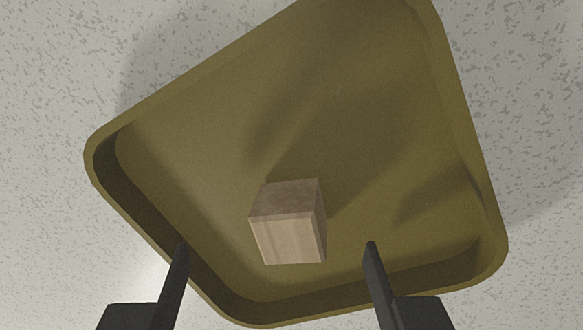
(1) what depth is the cube at <290, 222> at
Answer in inches.
Solution: About 4 inches.
(2) For point <143, 80> and point <89, 266>, which is farther from the camera?
Solution: Point <89, 266>.
(3) Hey, which is nearer the camera, the tray at <331, 124> or point <336, 263>?
Solution: The tray at <331, 124>.
